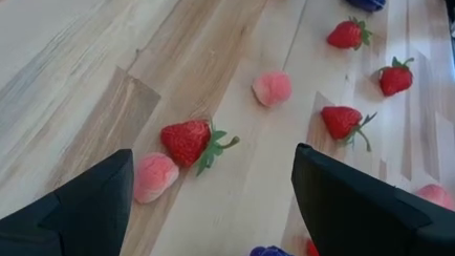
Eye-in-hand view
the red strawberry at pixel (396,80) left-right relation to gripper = right
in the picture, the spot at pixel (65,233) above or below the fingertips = below
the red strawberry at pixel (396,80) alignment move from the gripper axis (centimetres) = right 23.7; down 5.1
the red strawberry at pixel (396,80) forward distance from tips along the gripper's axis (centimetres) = 27.5
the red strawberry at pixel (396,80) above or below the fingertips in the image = above
